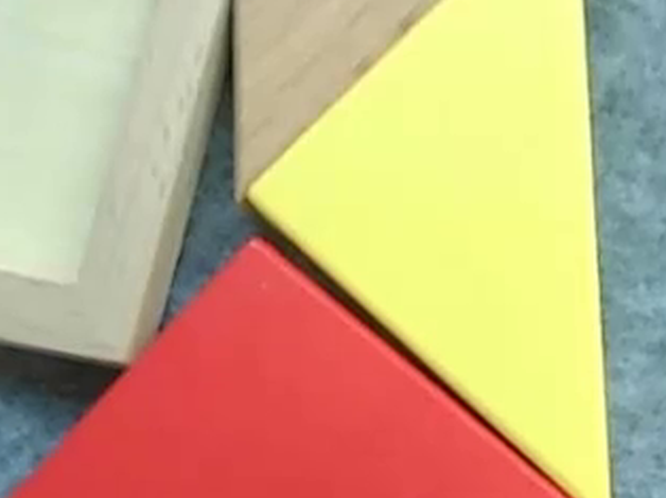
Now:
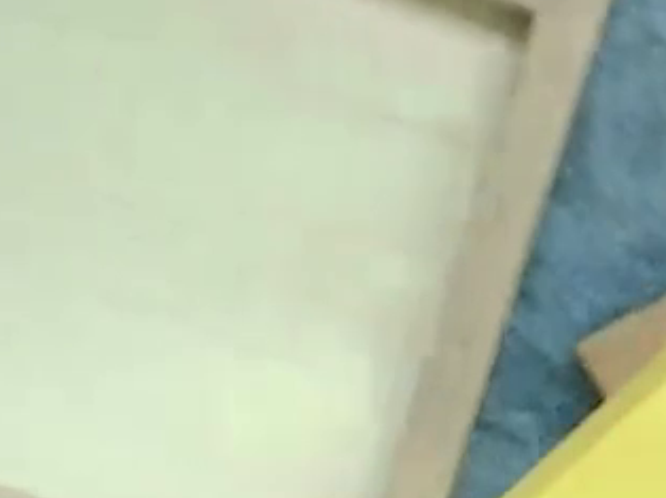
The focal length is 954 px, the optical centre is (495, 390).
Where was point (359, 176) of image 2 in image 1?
out of view
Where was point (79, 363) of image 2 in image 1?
out of view
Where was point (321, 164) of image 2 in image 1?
out of view
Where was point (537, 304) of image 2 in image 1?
out of view
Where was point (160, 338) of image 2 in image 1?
out of view
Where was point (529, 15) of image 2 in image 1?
out of view
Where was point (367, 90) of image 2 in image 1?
out of view
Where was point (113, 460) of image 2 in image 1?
out of view
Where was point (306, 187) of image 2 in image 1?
out of view
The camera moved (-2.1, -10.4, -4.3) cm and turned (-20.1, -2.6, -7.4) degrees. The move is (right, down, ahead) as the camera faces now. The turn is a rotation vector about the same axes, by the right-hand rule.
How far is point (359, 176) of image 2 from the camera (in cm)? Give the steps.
Same point in image 1: out of view, so can't triangulate
Estimated depth ≈ 15.3 cm
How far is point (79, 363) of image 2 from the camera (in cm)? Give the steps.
Same point in image 1: out of view, so can't triangulate
Estimated depth ≈ 16.1 cm
